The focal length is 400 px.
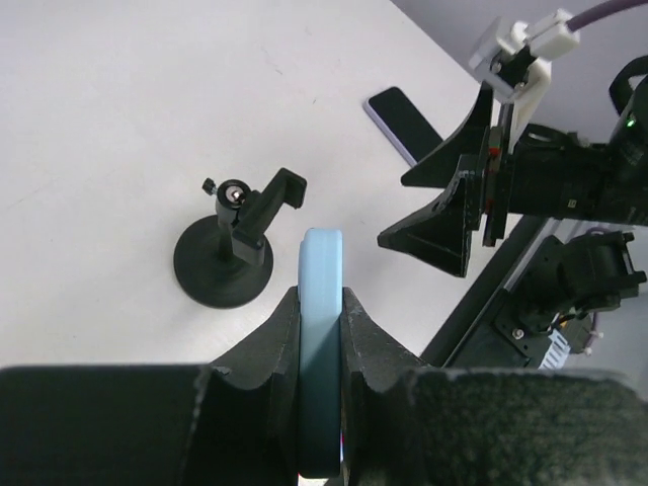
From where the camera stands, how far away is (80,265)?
420mm

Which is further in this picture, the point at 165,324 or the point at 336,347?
the point at 165,324

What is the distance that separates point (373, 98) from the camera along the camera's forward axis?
0.60 meters

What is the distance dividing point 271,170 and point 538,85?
346 mm

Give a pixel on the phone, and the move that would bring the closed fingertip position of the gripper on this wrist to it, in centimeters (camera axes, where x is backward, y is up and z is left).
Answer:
[323,293], offset (3.3, 0.4, -0.1)

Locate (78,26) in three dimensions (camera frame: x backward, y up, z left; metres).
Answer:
(-0.514, 0.291, 0.325)

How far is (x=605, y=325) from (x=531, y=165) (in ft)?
1.49

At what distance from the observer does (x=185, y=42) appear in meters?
0.55

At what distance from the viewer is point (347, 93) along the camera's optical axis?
1.976ft

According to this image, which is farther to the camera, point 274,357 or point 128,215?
point 128,215

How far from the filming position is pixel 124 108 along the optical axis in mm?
493

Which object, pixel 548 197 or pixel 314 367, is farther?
pixel 548 197

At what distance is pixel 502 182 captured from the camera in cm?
27.3

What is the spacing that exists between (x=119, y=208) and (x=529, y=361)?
21.57 inches

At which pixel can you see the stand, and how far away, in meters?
(224, 263), 0.445 meters

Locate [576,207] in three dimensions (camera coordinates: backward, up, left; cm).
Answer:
(-27.5, 3.0, -17.4)

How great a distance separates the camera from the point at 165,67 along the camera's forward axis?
53.0cm

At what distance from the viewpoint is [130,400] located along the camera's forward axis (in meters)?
0.03

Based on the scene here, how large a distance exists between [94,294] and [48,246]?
7.2 centimetres
